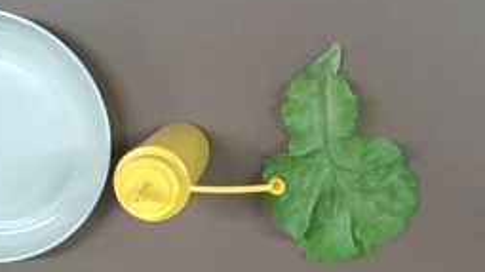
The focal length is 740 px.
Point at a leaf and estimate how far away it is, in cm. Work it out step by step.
Pixel: (349, 196)
Edge pixels: (287, 97), (375, 246)
Apparent size = sqrt((375 - 287)^2 + (246 - 97)^2) = 173 px
Physical size ≈ 14.1 cm
Depth = focal length * physical size / apparent size = 740 * 14.1 / 173 = 60.3 cm
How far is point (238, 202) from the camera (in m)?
0.601
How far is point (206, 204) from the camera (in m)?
0.601
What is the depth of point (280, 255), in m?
0.612
